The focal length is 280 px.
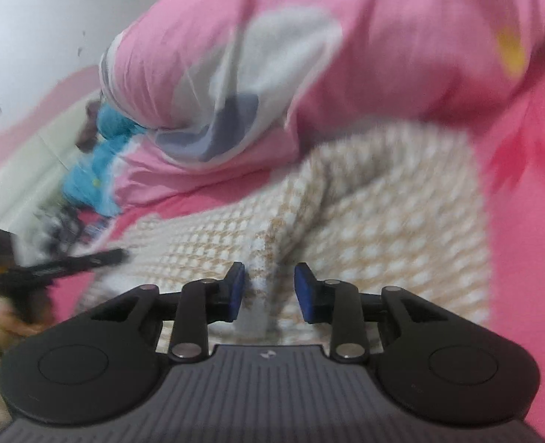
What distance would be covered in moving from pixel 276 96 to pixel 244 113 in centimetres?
4.4

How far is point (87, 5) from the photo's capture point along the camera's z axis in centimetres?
105.5

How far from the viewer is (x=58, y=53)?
966 mm

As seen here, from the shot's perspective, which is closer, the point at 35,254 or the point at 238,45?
the point at 238,45

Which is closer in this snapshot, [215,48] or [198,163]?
[215,48]

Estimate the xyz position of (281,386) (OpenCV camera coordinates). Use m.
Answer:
(0.002, 0.033, 0.048)

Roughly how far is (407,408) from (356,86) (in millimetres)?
238

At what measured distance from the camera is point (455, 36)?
5.91 inches

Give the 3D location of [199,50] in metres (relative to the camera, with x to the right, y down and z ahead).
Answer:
(-0.078, -0.182, 0.248)

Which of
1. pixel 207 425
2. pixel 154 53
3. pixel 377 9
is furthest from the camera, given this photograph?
pixel 154 53

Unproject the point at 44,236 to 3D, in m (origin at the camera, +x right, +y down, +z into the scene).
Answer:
(-0.607, 0.050, 0.552)

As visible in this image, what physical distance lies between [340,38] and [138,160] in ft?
1.43

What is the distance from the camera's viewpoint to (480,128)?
0.19 m

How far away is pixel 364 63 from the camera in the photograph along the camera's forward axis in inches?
7.70

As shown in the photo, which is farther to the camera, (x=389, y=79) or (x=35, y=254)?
(x=35, y=254)

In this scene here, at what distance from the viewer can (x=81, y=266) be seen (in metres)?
0.27

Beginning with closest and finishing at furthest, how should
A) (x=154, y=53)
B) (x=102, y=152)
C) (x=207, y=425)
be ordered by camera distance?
(x=207, y=425)
(x=154, y=53)
(x=102, y=152)

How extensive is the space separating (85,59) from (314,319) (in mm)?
1782

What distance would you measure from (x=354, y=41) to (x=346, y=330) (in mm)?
213

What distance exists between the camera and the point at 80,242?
596mm

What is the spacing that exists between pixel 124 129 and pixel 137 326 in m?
0.89

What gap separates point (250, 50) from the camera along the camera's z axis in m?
0.23

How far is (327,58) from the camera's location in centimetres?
19.7
